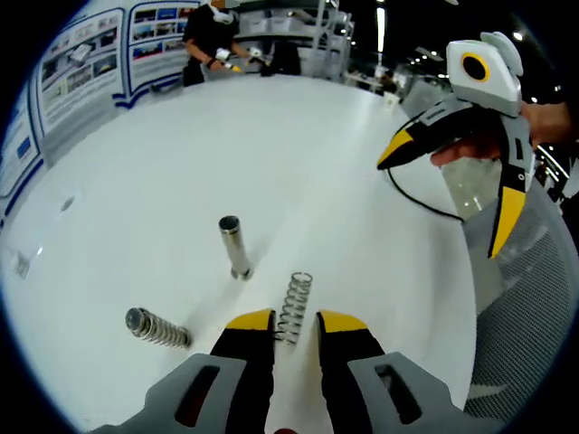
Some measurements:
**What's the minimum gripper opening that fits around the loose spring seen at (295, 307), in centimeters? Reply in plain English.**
Width-wise, the loose spring seen at (295, 307) comes in at 1.6 cm.

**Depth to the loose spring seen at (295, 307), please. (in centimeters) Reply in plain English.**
The depth of the loose spring seen at (295, 307) is 12.4 cm.

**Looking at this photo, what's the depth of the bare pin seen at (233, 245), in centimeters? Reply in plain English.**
The distance from the camera to the bare pin seen at (233, 245) is 10.3 cm.

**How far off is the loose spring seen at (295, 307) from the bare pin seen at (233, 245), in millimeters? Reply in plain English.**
The actual distance between the bare pin seen at (233, 245) and the loose spring seen at (295, 307) is close to 62 mm.

